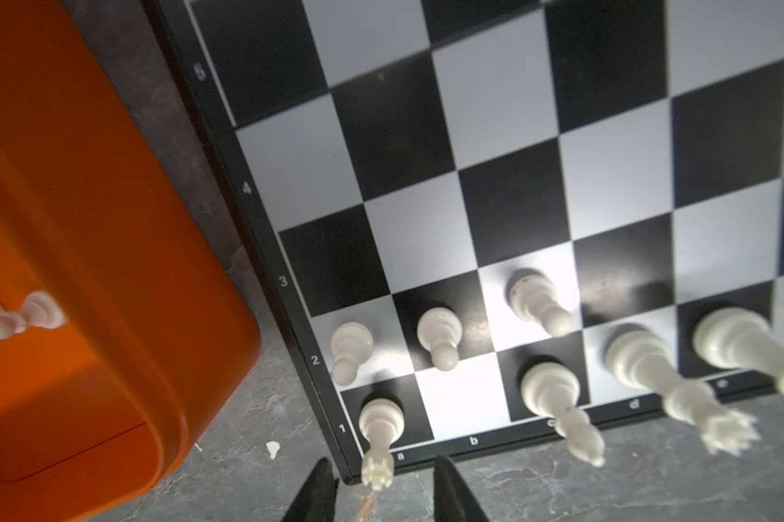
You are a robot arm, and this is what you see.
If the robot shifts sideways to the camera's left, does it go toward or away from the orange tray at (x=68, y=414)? Toward.
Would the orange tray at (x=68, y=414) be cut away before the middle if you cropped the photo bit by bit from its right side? No.
